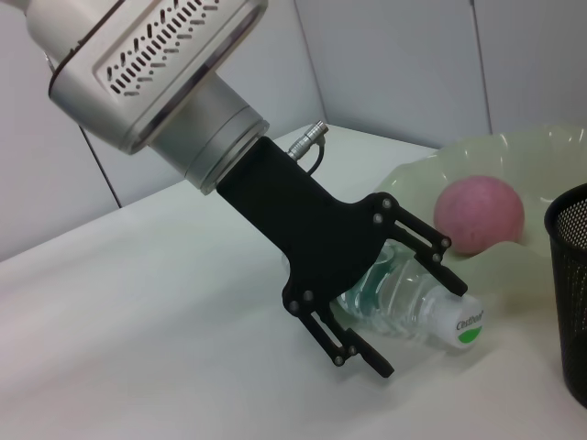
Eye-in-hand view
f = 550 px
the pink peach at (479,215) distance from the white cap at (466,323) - 11 cm
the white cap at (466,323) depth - 33 cm
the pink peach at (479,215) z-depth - 41 cm
